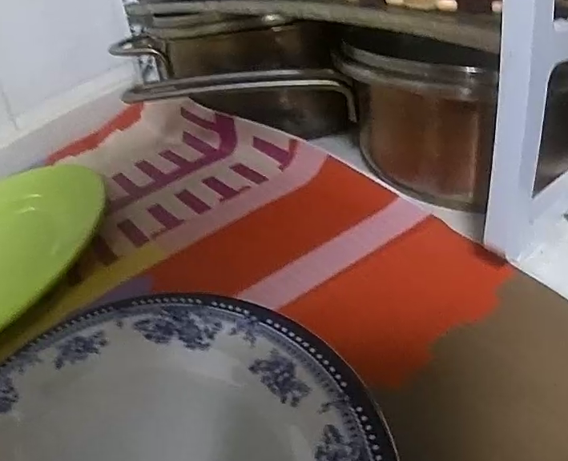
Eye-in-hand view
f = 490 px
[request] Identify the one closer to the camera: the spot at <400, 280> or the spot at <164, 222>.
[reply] Depth-wise, of the spot at <400, 280> and the spot at <164, 222>, the nearer is the spot at <400, 280>.
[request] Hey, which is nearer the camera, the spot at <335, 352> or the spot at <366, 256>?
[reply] Between the spot at <335, 352> and the spot at <366, 256>, the one that comes first in depth is the spot at <335, 352>.
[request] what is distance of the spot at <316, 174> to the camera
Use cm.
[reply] Along the camera's viewing axis, the spot at <316, 174> is 33.1 cm out.
